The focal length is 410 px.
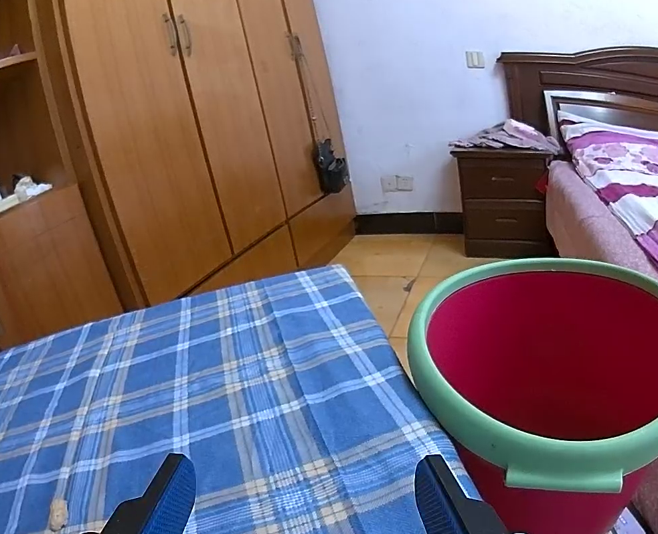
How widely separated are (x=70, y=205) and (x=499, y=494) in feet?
3.334

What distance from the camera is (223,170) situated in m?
1.296

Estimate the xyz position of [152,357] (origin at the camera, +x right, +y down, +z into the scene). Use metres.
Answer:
(-0.185, 0.089, 0.397)

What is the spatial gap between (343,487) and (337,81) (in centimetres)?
225.2

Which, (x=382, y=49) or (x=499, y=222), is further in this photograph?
(x=382, y=49)

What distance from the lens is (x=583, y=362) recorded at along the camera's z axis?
1.219 ft

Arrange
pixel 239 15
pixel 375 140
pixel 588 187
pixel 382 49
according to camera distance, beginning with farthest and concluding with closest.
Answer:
pixel 375 140
pixel 382 49
pixel 239 15
pixel 588 187

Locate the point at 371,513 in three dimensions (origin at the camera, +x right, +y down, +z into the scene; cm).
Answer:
(2.4, 12.9, 19.1)

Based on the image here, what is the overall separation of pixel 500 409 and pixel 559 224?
1157mm

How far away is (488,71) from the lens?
6.037 ft

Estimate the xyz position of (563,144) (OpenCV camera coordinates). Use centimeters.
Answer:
(107.3, -62.0, 165.2)

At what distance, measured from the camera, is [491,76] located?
6.059 feet

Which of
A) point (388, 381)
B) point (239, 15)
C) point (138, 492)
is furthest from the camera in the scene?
point (239, 15)

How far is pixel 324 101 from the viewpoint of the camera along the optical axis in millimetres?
2025

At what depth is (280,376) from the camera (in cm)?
32.9

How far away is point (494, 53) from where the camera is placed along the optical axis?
1.789m

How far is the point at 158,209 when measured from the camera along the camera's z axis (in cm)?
104.1

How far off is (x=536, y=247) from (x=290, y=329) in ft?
5.589

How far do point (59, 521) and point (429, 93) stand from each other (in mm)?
2226

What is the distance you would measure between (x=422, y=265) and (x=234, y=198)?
96.1 cm

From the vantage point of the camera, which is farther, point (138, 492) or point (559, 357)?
point (559, 357)

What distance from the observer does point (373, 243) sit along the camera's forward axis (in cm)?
230.9

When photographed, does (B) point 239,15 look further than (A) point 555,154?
No
